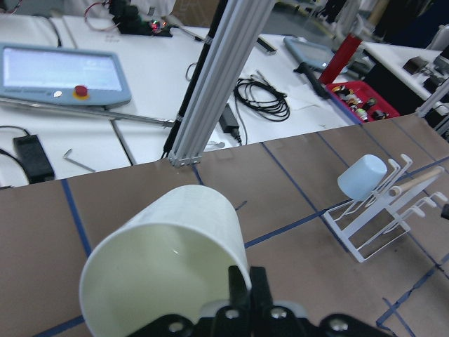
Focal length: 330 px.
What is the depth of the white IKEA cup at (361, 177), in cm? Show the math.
Real size ~ 10.3 cm
Edge pixels: (345, 194), (380, 159)
Apparent size = sqrt((380 - 345)**2 + (194 - 159)**2) = 49 px
Depth = focal length * real size / apparent size = 330 * 10.3 / 49 = 69.4 cm
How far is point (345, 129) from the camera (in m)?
1.081
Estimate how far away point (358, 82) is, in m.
1.508
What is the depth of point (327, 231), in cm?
73.0
